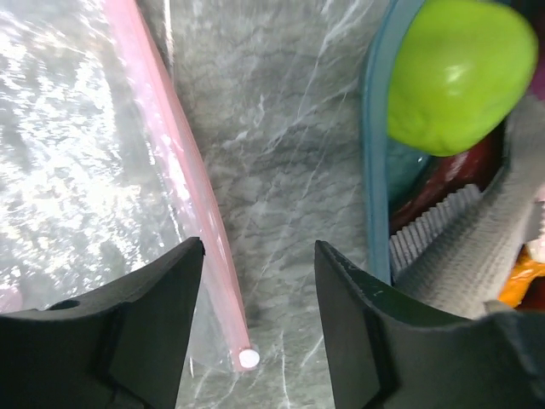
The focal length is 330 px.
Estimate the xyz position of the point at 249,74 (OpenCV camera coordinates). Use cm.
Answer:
(-1.3, -8.0, 20.2)

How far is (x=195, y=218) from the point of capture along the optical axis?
230 millimetres

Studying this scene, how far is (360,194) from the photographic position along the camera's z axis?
9.72 inches

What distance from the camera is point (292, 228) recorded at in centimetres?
24.7

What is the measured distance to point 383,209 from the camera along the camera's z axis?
16.5 centimetres

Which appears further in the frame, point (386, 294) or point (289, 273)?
point (289, 273)

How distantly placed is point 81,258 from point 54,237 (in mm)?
22

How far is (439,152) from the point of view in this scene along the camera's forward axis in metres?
0.17

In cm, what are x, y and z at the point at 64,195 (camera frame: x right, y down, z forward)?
(-13.0, -0.7, 20.8)

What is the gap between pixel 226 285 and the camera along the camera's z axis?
9.92 inches

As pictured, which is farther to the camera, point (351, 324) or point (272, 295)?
point (272, 295)

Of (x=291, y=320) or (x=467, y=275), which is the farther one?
(x=291, y=320)

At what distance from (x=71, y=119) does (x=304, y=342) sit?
0.807 ft

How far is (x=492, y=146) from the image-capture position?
7.85 inches

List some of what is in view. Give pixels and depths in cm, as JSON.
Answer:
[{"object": "zipper", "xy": [170, 152], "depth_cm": 21.1}]

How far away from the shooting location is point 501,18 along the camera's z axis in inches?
5.56

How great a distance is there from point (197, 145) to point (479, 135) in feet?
0.52

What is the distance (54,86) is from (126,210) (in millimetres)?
82
